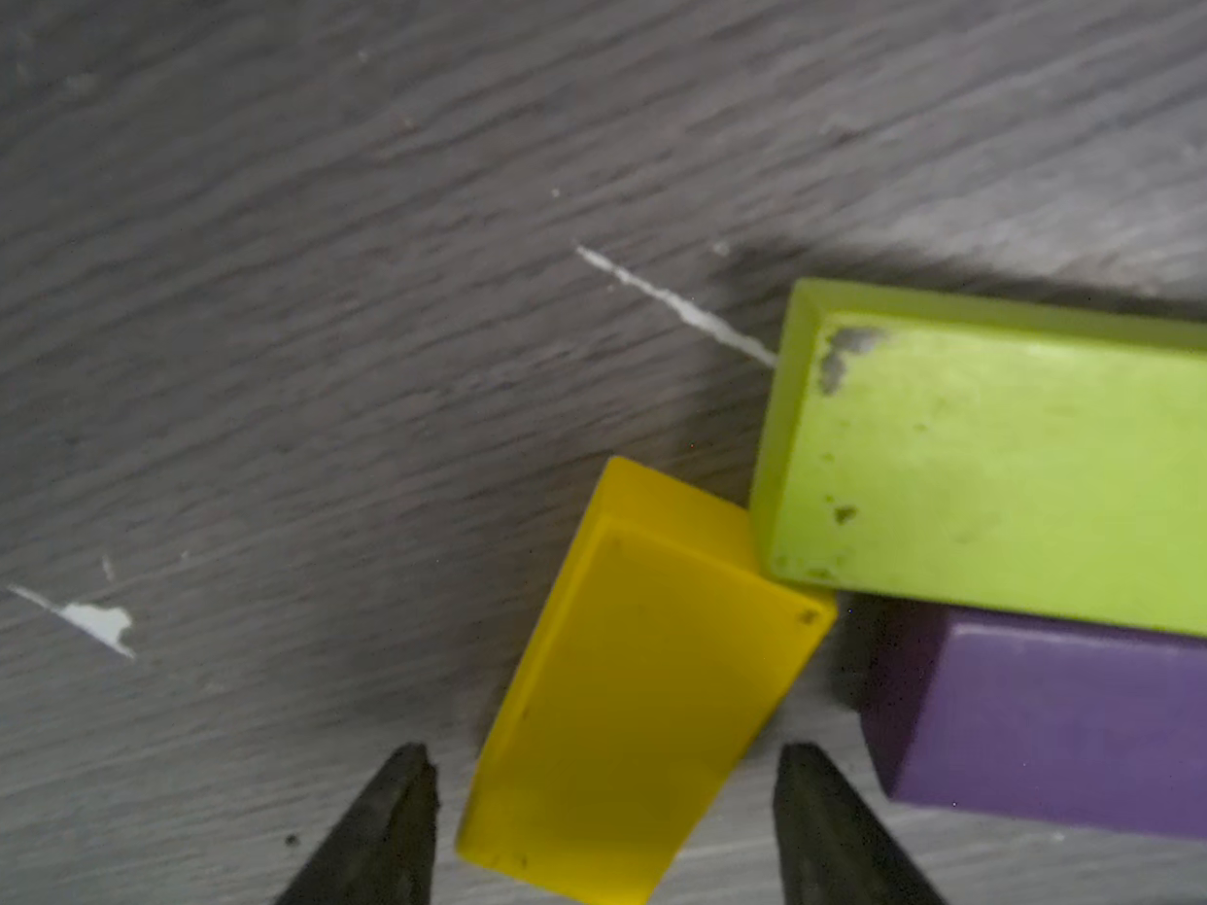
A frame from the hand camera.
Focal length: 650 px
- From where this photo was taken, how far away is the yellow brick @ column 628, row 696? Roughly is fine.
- About 3in
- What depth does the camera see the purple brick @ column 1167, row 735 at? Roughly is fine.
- About 3in
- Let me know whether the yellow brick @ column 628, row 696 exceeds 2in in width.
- No
